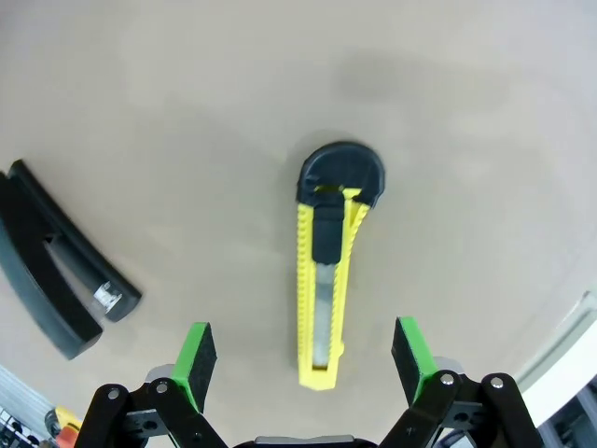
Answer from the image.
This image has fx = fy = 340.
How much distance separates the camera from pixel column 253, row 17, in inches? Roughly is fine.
around 5 inches
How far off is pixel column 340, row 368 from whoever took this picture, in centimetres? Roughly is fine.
around 20 centimetres
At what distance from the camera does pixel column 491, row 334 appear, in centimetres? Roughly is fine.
around 18 centimetres
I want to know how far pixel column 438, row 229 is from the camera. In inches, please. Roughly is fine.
around 6 inches
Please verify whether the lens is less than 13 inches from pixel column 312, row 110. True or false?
true
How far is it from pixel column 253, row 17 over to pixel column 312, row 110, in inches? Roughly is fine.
around 2 inches
